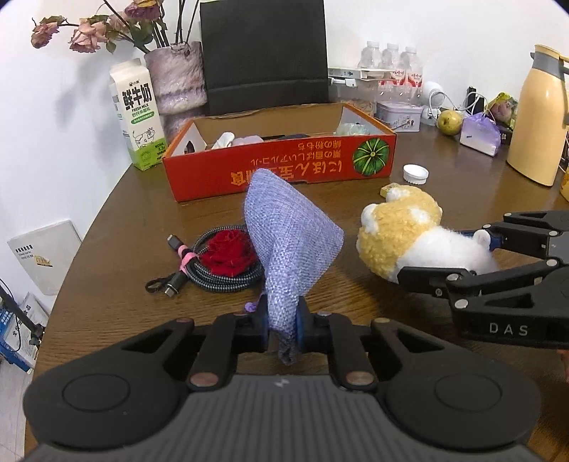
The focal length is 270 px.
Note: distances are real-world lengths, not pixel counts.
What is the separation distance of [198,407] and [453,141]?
70.7 centimetres

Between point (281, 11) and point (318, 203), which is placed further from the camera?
point (281, 11)

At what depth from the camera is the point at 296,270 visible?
136mm

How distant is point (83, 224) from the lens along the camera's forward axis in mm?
691

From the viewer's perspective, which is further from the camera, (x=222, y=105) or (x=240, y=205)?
(x=222, y=105)

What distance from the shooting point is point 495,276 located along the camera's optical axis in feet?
0.341

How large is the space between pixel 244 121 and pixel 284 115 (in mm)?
84

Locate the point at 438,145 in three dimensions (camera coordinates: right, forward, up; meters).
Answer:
(0.348, 0.496, 0.204)

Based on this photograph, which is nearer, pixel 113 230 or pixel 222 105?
pixel 113 230

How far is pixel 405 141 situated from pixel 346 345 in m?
0.550

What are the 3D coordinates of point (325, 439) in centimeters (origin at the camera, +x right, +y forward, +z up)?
(0.8, 4.0, -3.9)

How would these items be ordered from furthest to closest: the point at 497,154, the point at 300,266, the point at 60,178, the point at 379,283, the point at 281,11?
the point at 60,178, the point at 497,154, the point at 281,11, the point at 379,283, the point at 300,266

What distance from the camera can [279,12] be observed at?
1.263 feet

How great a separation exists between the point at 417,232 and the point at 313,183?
0.710 ft

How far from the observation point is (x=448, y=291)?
129mm

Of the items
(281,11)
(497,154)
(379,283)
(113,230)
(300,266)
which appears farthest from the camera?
(497,154)

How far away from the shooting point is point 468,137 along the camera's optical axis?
48.5cm

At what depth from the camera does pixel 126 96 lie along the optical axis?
1.247 feet

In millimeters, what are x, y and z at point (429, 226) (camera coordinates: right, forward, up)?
(108, 174, 8)

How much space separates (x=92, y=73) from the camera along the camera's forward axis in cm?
44.1

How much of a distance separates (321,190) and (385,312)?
0.201m

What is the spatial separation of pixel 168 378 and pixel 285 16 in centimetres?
58.0

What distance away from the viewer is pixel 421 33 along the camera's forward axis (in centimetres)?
51.1
